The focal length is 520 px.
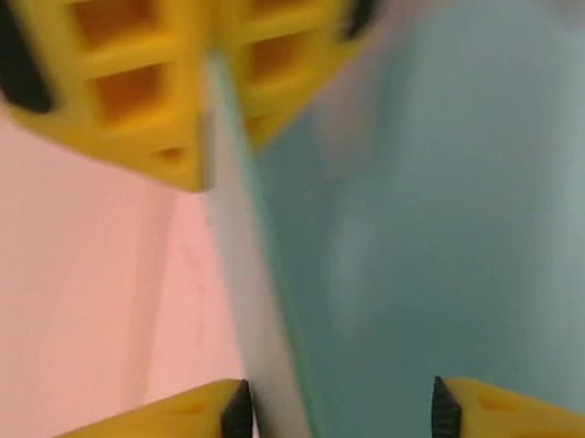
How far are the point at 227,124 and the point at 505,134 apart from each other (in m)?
0.13

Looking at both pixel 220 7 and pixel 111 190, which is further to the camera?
pixel 111 190

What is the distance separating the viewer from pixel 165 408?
81 millimetres

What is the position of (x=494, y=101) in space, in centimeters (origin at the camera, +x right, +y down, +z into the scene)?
(7.1, -4.1, 17.5)

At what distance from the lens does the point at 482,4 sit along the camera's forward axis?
184mm

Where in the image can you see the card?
(268, 358)

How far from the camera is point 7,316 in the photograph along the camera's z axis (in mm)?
334

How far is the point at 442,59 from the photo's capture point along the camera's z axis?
0.20 metres

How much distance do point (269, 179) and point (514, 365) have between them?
0.541ft

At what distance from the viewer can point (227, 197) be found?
83mm

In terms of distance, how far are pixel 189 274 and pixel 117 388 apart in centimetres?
10.3

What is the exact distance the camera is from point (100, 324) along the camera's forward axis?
0.36 m

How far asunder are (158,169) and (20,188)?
0.29 metres

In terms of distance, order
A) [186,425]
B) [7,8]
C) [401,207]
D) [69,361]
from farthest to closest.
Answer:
[69,361] > [401,207] > [186,425] > [7,8]

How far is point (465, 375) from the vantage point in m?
0.17

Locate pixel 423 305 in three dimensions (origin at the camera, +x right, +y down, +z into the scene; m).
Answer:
(0.049, 0.032, 0.190)

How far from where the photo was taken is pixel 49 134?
70mm

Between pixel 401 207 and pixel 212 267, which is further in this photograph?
pixel 212 267
